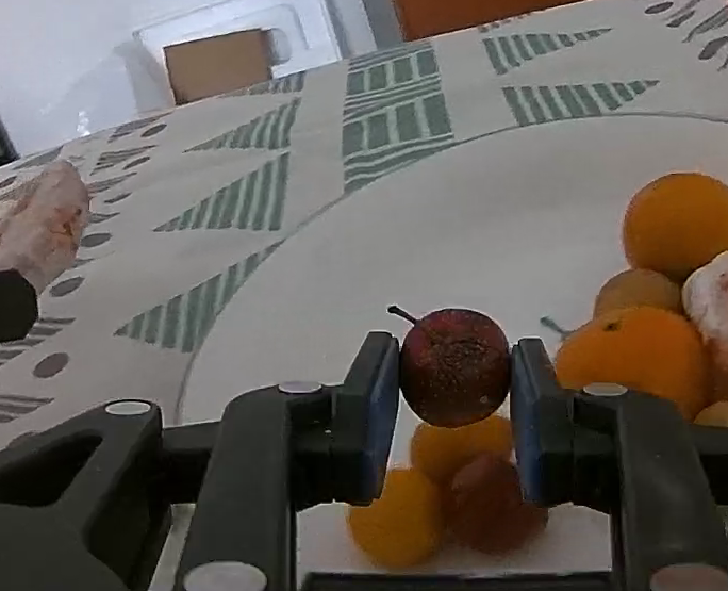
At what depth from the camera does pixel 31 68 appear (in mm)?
1805

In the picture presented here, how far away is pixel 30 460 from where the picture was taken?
0.277 feet

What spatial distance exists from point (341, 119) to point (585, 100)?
0.136 meters

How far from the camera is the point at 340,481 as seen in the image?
9.9 cm

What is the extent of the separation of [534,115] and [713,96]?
8.7cm

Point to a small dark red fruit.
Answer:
(455,366)

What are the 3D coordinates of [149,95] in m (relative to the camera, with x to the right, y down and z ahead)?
(-0.480, -0.425, 1.674)

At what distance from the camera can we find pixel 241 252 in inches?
13.80

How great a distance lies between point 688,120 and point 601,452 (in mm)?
194

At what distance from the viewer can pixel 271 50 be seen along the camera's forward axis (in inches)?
67.22

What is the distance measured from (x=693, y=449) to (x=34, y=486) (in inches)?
2.87

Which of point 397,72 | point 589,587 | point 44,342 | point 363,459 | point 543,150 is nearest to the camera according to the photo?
point 589,587

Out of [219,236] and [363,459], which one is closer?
[363,459]

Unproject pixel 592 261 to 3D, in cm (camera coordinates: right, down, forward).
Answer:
(7.6, -1.0, 25.8)

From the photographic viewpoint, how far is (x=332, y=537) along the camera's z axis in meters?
0.202

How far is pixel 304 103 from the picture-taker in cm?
47.0

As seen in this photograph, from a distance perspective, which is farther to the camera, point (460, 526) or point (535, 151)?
point (535, 151)

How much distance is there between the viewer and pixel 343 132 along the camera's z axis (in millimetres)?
413
